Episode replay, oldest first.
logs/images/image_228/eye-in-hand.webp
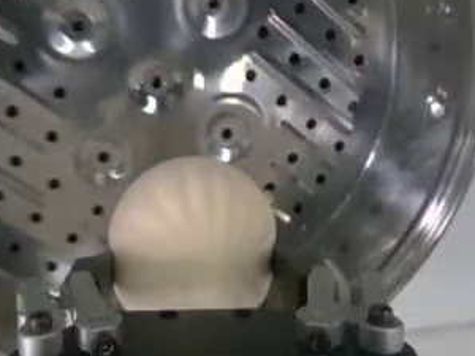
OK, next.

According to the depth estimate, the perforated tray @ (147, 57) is 25.0 centimeters from the camera.
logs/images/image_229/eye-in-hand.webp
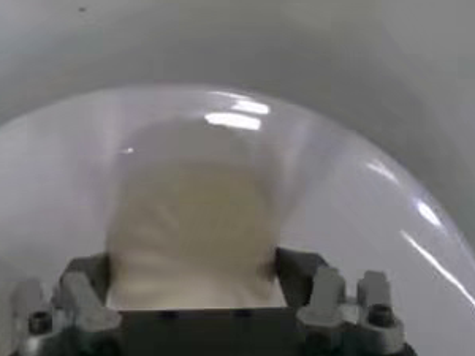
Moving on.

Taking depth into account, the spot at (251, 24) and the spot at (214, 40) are 1.5 centimeters apart.
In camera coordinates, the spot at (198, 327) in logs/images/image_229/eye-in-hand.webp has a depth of 16.2 centimeters.
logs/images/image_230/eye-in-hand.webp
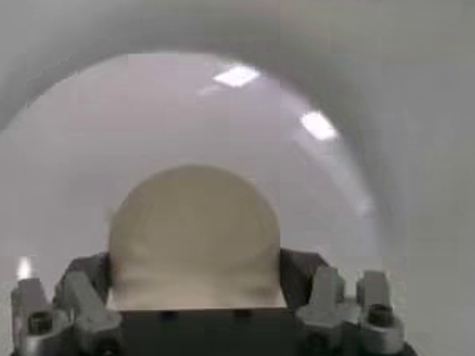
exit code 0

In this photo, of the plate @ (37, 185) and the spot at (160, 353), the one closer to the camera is the spot at (160, 353).
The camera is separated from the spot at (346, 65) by 30.6 centimeters.
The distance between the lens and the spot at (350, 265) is 31.9 centimeters.
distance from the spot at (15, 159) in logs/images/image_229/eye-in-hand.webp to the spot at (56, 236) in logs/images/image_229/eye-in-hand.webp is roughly 3.5 centimeters
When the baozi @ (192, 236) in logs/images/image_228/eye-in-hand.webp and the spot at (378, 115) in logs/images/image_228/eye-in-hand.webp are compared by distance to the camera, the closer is the baozi @ (192, 236) in logs/images/image_228/eye-in-hand.webp.
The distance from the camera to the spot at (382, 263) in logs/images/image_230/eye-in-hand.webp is 31.6 centimeters.
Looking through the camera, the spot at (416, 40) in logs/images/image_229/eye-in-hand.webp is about 19.9 centimeters away.
